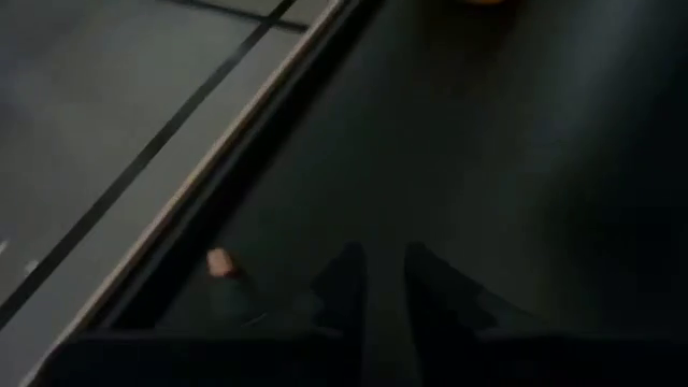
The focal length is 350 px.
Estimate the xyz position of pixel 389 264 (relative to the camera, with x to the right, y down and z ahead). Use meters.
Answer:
(0.025, 0.039, 0.200)

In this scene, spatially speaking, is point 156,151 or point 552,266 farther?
point 156,151

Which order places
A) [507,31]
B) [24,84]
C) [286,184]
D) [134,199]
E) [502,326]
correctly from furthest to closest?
[24,84] > [134,199] > [507,31] > [286,184] > [502,326]

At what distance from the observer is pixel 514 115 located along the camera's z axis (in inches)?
9.52

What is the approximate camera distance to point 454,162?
0.751 ft

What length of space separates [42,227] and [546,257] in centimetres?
161.8

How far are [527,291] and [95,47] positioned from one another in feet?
7.431

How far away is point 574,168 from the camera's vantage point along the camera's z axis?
216 mm

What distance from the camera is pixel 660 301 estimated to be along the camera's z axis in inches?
6.88

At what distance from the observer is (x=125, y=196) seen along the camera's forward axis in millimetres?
1287

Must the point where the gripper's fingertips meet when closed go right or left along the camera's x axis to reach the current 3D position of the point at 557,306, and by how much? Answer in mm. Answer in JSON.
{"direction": "right", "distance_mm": 99}

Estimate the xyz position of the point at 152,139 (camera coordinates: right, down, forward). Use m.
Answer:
(-0.793, -0.235, 1.414)

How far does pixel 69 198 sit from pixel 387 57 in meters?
1.493

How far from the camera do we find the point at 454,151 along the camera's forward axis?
23.3cm

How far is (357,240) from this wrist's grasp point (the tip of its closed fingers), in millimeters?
101

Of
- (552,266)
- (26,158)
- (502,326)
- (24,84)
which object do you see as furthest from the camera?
(24,84)

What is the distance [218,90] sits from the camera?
1.517m

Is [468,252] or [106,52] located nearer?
[468,252]

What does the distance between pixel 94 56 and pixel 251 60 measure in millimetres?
853

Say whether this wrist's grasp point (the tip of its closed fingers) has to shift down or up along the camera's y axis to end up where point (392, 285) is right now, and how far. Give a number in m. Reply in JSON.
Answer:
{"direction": "down", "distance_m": 0.031}

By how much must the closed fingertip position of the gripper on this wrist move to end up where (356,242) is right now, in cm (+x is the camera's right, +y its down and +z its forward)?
(-0.4, 0.8, 10.0)

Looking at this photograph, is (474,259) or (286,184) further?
(286,184)

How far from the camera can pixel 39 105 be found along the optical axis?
1595 millimetres

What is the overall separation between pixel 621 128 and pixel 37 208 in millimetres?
1725

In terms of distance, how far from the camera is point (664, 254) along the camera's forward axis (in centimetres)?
18.5

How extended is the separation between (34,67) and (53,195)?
2.951 ft

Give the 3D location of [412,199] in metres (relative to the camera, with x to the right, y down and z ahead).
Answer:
(0.041, 0.002, 0.219)
